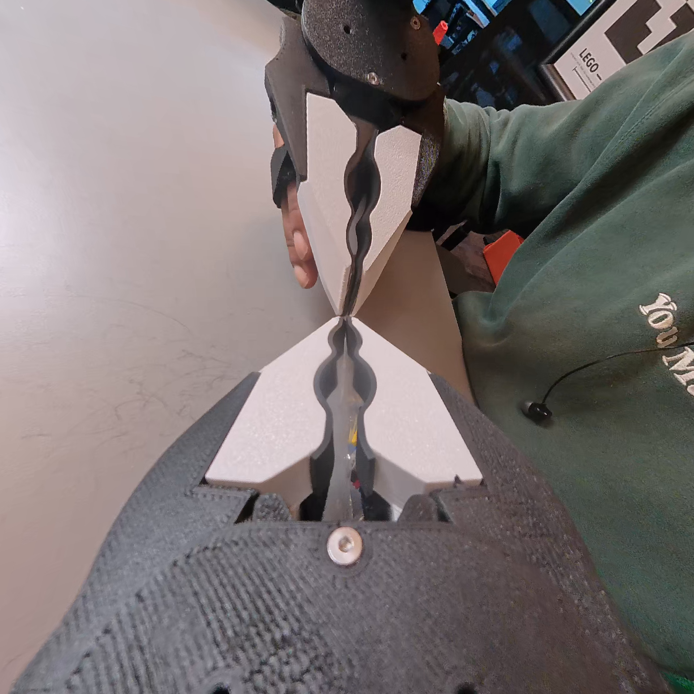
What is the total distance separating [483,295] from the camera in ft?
1.19

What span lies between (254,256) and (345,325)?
120 mm

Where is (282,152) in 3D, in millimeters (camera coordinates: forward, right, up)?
(154, -34, 103)

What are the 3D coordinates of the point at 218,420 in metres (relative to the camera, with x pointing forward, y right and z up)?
(0.079, -0.035, -0.020)

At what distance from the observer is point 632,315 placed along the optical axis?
8.15 inches

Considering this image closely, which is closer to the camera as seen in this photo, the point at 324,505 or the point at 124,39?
the point at 324,505

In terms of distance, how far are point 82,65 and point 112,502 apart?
0.956 feet

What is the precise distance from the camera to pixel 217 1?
0.34 meters

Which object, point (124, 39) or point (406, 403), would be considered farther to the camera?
point (124, 39)

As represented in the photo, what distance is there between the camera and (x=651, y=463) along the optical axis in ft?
0.59

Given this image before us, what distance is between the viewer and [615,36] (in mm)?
483

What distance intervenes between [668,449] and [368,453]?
0.22m

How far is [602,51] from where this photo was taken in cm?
49.7

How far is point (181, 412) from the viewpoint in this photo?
0.484 feet

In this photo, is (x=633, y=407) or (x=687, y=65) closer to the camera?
(x=633, y=407)

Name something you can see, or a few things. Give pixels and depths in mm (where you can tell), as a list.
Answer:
- framed sign [619,48]: 483 mm
- bag [349,432]

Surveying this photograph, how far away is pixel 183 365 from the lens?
157mm

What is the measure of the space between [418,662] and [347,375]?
173 mm
